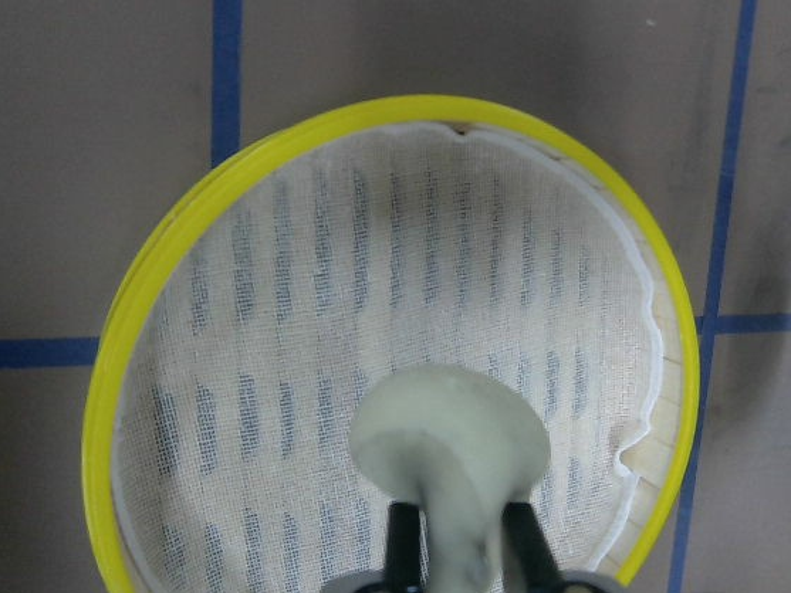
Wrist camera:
Measured from the fingertips, the mushroom at [452, 456] is two centimetres away.
